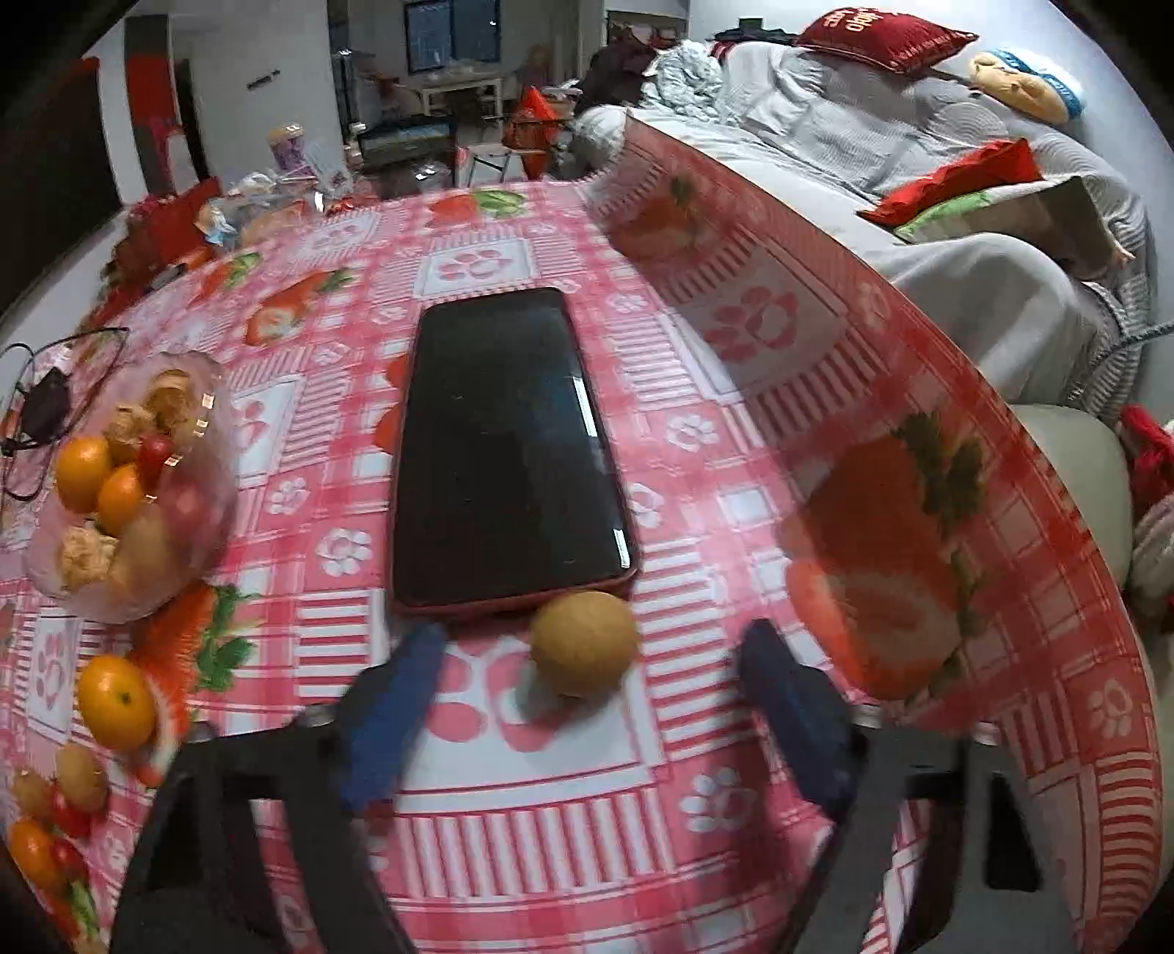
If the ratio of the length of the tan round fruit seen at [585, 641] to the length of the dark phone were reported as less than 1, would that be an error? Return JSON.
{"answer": "no"}

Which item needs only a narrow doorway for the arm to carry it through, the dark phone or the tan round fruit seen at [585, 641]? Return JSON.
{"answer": "the tan round fruit"}

